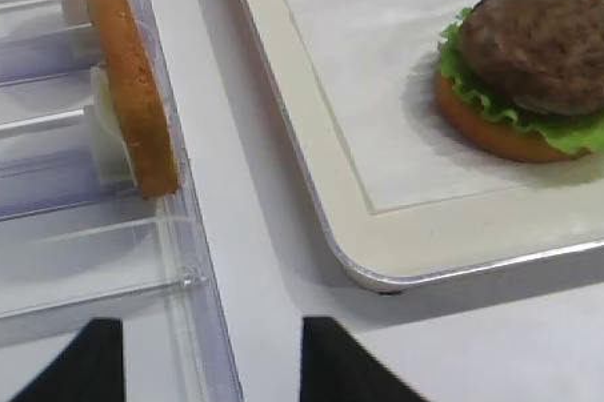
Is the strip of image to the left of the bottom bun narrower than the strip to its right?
no

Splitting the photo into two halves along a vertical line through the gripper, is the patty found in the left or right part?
right

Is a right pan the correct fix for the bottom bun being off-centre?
yes

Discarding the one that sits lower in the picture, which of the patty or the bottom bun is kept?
the patty

